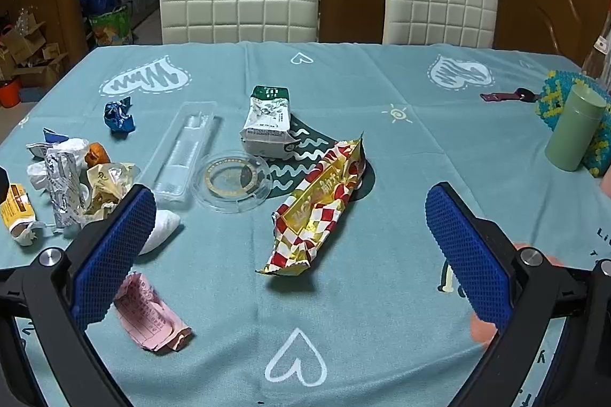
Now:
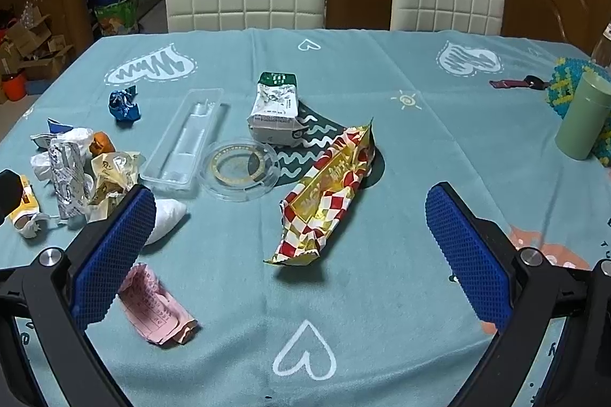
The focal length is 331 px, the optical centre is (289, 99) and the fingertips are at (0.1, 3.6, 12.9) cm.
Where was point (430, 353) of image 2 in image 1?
[419, 360]
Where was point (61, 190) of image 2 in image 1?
[57, 200]
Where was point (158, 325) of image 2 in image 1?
[153, 332]
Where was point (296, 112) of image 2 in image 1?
[288, 125]
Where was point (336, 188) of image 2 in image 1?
[327, 201]
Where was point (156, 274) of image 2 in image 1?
[150, 283]
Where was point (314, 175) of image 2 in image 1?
[305, 188]
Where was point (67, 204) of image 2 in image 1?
[63, 213]
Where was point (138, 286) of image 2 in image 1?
[132, 294]
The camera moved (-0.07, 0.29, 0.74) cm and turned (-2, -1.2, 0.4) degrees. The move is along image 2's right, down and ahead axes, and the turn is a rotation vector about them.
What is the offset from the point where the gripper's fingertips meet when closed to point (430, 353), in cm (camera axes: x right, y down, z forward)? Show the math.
Match in image 1: (419, 360)
Lens distortion: too large to triangulate
Depth ≈ 16.9 cm
Right of the camera ≈ 10.2 cm
Down from the camera ≈ 18.4 cm
Offset = (right, down, depth) − fingertips = (10.2, 18.4, 16.9) − (0.1, 3.6, 12.9) = (10.1, 14.8, 4.0) cm
Between the fingers? no
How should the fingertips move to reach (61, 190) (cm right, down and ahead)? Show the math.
Match in image 1: (57, 200)
Lens distortion: too large to triangulate
Depth ≈ 25.4 cm
Right of the camera ≈ -22.1 cm
Down from the camera ≈ 8.9 cm
Offset = (right, down, depth) − fingertips = (-22.1, 8.9, 25.4) − (0.1, 3.6, 12.9) = (-22.2, 5.3, 12.5) cm
Between the fingers? no
